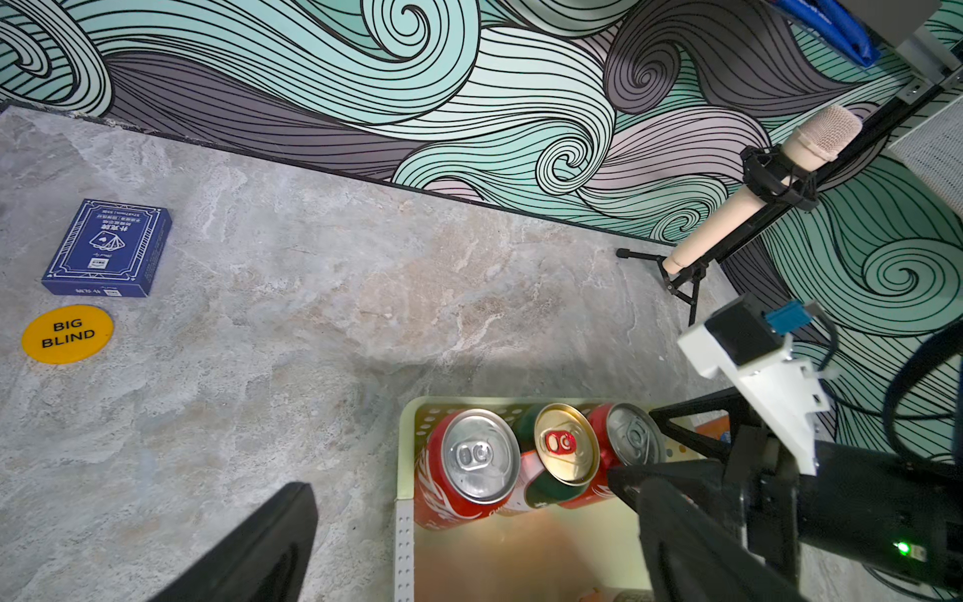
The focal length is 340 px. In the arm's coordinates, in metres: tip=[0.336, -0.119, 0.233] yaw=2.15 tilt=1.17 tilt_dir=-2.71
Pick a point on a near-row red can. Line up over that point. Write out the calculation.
Near-row red can: pixel (469, 458)
Going straight down, the gripper lands at: (395, 548)
Error right in the picture ≈ 0.035 m
Error up in the picture ≈ 0.043 m
Picture right, in the arm's axes = (cos(yaw), sin(yaw)) = (cos(2.15), sin(2.15)) = (-0.547, 0.837)
Picture up, in the arm's axes = (-sin(yaw), cos(yaw)) = (-0.837, -0.547)
Move = error right × picture right + error up × picture up = 0.035 × (-0.547, 0.837) + 0.043 × (-0.837, -0.547) = (-0.055, 0.006) m
Goal = tip + move = (0.336, -0.119) + (-0.055, 0.006) = (0.281, -0.113) m
Distance to move = √((-0.055)² + 0.006²) = 0.055 m
Already lined up (within 0.02 m)? 0.055 ≥ 0.02, so no
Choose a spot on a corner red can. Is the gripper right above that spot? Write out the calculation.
Corner red can: pixel (627, 431)
Going straight down, the gripper lands at: (395, 548)
Error right in the picture ≈ 0.165 m
Error up in the picture ≈ 0.073 m
Picture right, in the arm's axes = (cos(yaw), sin(yaw)) = (cos(2.15), sin(2.15)) = (-0.547, 0.837)
Picture up, in the arm's axes = (-sin(yaw), cos(yaw)) = (-0.837, -0.547)
Move = error right × picture right + error up × picture up = 0.165 × (-0.547, 0.837) + 0.073 × (-0.837, -0.547) = (-0.151, 0.098) m
Goal = tip + move = (0.336, -0.119) + (-0.151, 0.098) = (0.185, -0.021) m
Distance to move = √((-0.151)² + 0.098²) = 0.180 m
Lined up (within 0.02 m)? 0.180 ≥ 0.02, so no
